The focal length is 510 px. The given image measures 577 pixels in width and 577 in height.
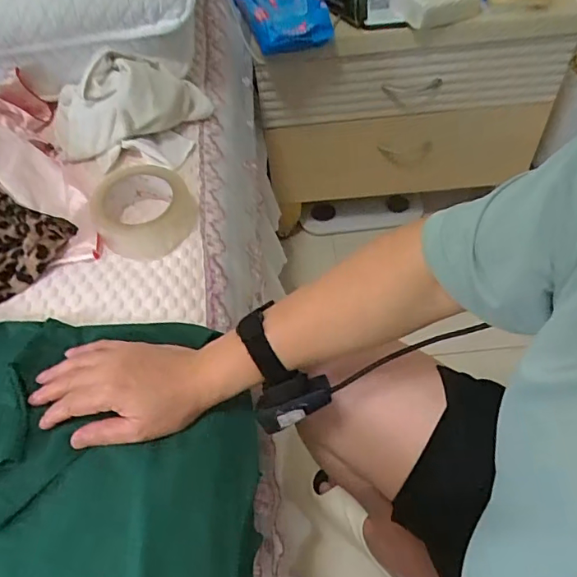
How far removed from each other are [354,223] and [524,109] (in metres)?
0.41

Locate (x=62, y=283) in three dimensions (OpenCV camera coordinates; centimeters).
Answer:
(-24.1, -0.6, 54.1)

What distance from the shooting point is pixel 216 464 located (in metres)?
0.44

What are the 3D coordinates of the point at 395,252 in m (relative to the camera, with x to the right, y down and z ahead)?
(0.087, -0.029, 0.410)

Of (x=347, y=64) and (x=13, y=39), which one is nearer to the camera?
(x=13, y=39)

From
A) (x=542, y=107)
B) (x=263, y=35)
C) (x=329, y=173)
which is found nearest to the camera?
(x=263, y=35)

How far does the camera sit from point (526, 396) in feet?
0.96

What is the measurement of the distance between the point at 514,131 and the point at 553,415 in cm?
80.2

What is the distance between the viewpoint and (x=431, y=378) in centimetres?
53.1

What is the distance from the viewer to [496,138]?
3.096 feet

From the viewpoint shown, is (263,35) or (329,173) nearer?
(263,35)

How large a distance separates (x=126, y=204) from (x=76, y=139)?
0.12m

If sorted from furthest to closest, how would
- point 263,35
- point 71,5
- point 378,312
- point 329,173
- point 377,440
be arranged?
point 329,173 > point 263,35 > point 71,5 > point 377,440 > point 378,312

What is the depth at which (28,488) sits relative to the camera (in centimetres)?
42.1

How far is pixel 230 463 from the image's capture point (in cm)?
44.0

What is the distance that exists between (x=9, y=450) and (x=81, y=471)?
6.8cm

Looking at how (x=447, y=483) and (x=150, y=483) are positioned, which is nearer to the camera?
(x=150, y=483)

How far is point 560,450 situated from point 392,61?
704 millimetres

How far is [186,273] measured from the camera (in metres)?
0.56

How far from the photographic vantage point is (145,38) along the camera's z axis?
643 millimetres

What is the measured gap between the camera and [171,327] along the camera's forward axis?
51.4 centimetres

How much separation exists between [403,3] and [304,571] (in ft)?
2.89

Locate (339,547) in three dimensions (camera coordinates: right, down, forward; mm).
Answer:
(83, 424, 829)
